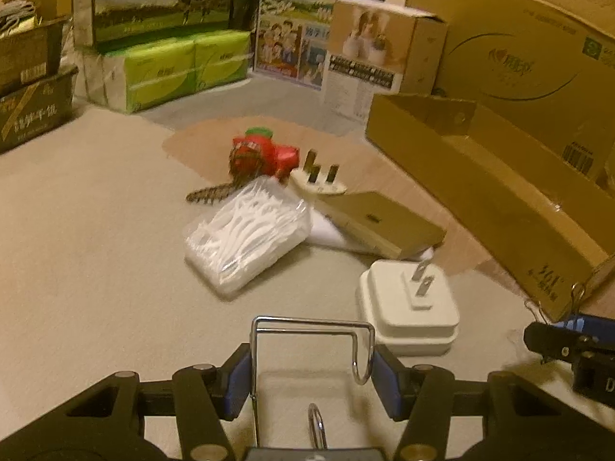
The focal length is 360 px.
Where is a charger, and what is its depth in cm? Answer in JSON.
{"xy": [405, 299], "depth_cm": 22.1}
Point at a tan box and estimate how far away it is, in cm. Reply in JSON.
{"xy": [381, 48], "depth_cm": 41.9}
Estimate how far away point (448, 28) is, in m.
0.453
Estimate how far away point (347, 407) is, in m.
0.194
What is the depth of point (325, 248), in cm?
28.9
